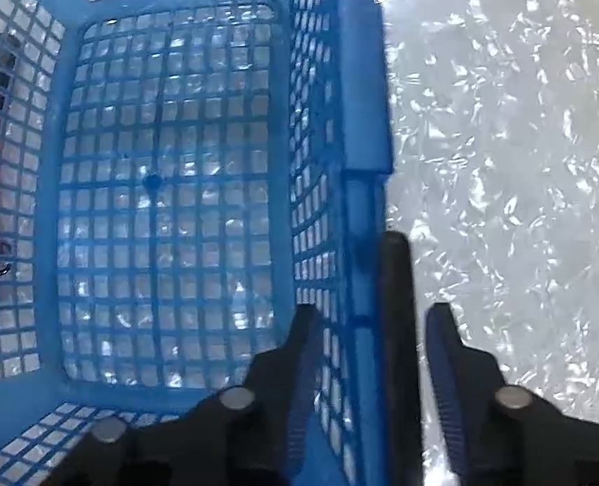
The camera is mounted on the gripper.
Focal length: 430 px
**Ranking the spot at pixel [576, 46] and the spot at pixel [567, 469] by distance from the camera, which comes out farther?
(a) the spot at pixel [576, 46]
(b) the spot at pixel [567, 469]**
a

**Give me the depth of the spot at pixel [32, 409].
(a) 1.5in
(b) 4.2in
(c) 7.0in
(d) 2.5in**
c

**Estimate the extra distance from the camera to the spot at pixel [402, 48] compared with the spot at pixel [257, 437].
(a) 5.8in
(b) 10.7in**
a

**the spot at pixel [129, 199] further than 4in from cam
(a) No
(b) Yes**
b

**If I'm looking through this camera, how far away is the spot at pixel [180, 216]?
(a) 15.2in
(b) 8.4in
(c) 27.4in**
b

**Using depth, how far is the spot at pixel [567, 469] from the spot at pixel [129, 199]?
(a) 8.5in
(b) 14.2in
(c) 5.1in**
a

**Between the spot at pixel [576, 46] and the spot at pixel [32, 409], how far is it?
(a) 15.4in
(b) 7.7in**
a

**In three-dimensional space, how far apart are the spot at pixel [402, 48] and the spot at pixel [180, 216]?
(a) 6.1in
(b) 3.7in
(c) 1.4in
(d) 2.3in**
a

